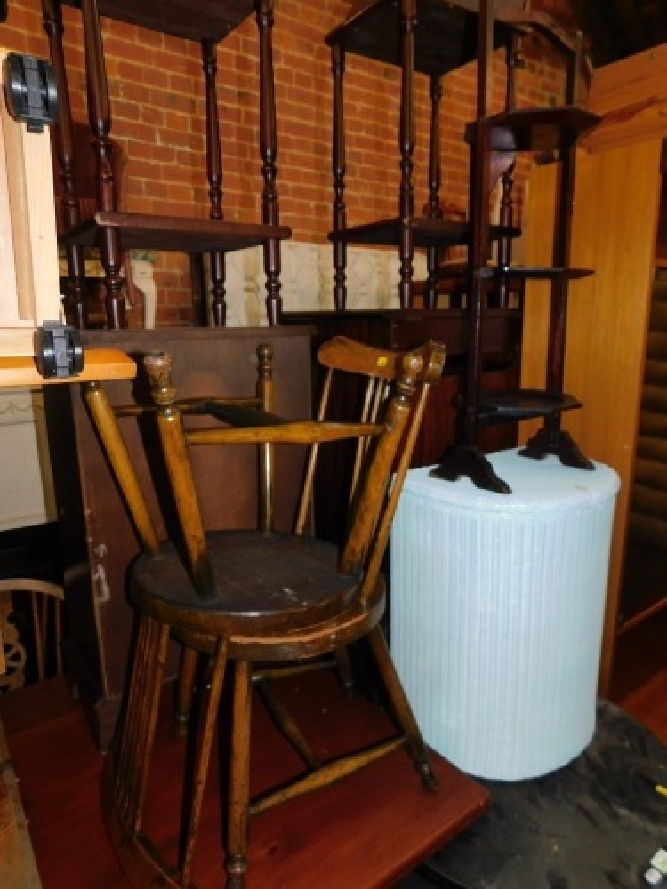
### Next: overall length of the chair seat @ (x=251, y=587). I need it in inches. A rough figure will do. Reply in plain English.
The longest visible dimension of the chair seat @ (x=251, y=587) is 14 inches.

### What is the longest measurement of the dark wood shelf @ (x=173, y=233) (inches)? A rough figure will do. Reply in plain English.
At full length, the dark wood shelf @ (x=173, y=233) measures close to 16 inches.

### width of the chair rung @ (x=326, y=774) (inches)? A rough figure will do. Reply in plain English.
The width of the chair rung @ (x=326, y=774) is 1 inch.

### Tell me the distance from the camera to the chair rung @ (x=326, y=774). I need it in inches. A rough figure will do. Reply in plain English.
Relative to the camera, the chair rung @ (x=326, y=774) sits at a depth of 47 inches.

